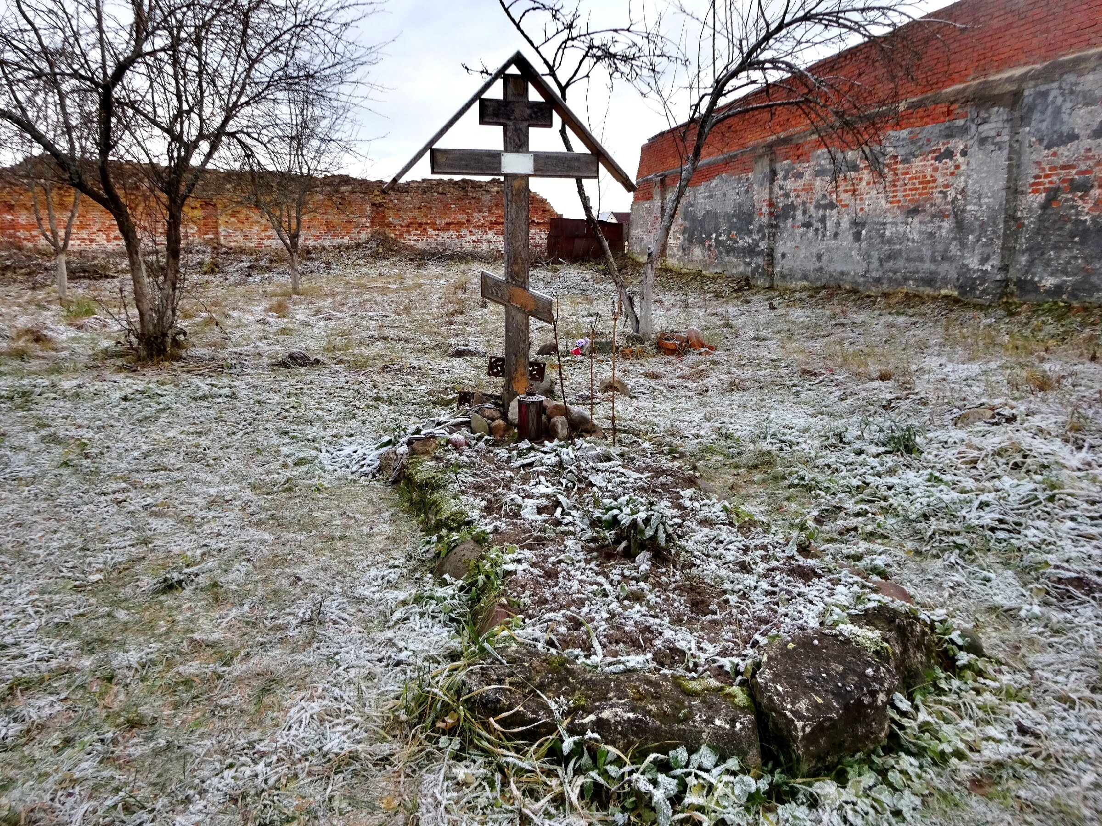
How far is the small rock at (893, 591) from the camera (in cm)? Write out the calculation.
Opposite edges: (867, 582), (911, 598)
True span ≈ 20.3 cm
Span in the image = √((911 − 867)² + (598 − 582)²) = 47 px
Focal length ≈ 610 px
Distance = focal length × true span ÷ span in the image = 610 × 20.3 ÷ 47 = 263.5 cm
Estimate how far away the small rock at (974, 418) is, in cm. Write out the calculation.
Opposite edges: (952, 422), (995, 413)
True span ≈ 31.3 cm
Span in the image = √((995 − 952)² + (422 − 413)²) = 44 px
Distance = focal length × true span ÷ span in the image = 610 × 31.3 ÷ 44 = 433.9 cm
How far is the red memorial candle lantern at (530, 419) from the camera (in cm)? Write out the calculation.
Opposite edges: (530, 393), (530, 441)
True span ≈ 34.4 cm
Span in the image = 441 − 393 = 48 px
Distance = focal length × true span ÷ span in the image = 610 × 34.4 ÷ 48 = 437.2 cm
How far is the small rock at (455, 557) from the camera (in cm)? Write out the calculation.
Opposite edges: (467, 539), (438, 577)
True span ≈ 23.5 cm
Span in the image = √((467 − 438)² + (577 − 539)²) = 48 px
Distance = focal length × true span ÷ span in the image = 610 × 23.5 ÷ 48 = 298.6 cm
